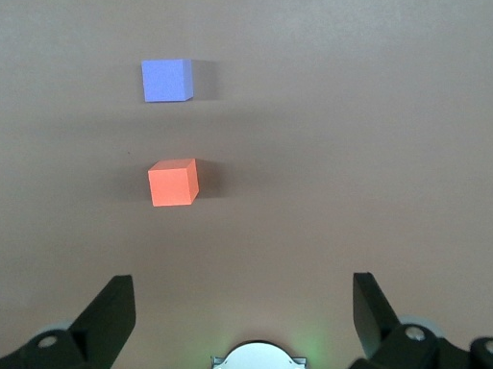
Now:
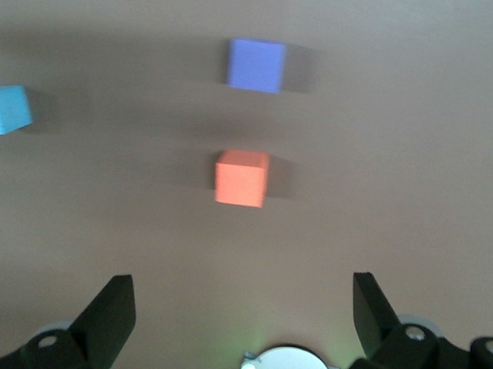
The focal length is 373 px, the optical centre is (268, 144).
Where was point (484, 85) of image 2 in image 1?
[362, 66]
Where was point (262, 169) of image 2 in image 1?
[187, 169]
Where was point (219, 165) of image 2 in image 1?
[149, 172]
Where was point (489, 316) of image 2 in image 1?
[424, 274]
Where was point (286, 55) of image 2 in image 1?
[194, 69]
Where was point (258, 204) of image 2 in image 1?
[189, 201]
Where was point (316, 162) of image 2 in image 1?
[239, 159]
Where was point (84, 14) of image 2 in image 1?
[16, 63]
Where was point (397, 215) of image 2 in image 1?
[320, 194]
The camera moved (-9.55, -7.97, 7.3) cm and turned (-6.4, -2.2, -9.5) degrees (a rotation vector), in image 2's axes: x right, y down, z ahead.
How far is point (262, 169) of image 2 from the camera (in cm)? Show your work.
In image 1: (187, 169)
Lens distortion: small
Without the rotation = (187, 169) rotated by (6.4, 2.2, 9.5) degrees = (202, 115)
Parallax in x = 202 - 262 = -60 px
Pixels from centre = 202 - 268 = -66 px
Depth = (focal length · move right - pixels from centre · move ahead) / parallax = (373 · (-9.55) - (-66) · 7.3) / (-60) = (-3562.15 - (-481.8)) / (-60) = -3080.35 / (-60) = 51.3 cm
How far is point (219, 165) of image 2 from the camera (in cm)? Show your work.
In image 1: (149, 172)
Lens distortion: small
Without the rotation = (149, 172) rotated by (6.4, 2.2, 9.5) degrees = (165, 112)
Parallax in x = 165 - 219 = -54 px
Pixels from centre = 165 - 268 = -103 px
Depth = (focal length · move right - pixels from centre · move ahead) / parallax = (373 · (-9.55) - (-103) · 7.3) / (-54) = (-3562.15 - (-751.9)) / (-54) = -2810.25 / (-54) = 52.0 cm
